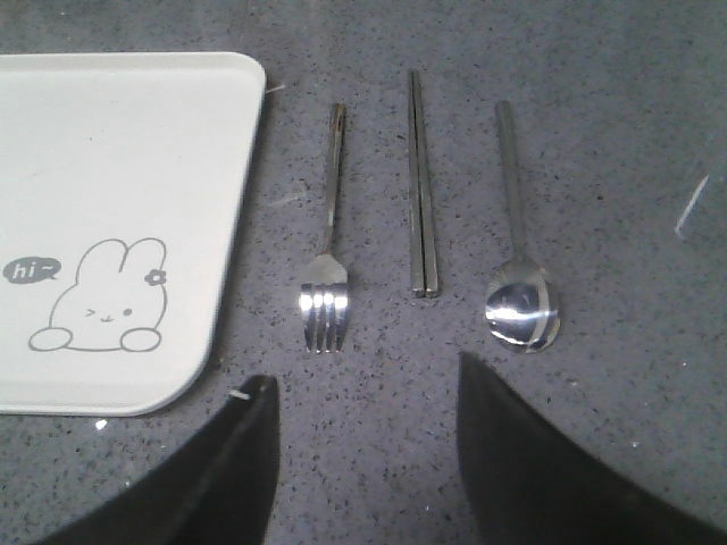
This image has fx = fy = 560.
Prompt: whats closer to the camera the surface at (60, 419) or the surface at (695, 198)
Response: The surface at (60, 419).

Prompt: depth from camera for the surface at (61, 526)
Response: 24 centimetres.

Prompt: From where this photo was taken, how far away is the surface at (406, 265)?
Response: 31 centimetres.

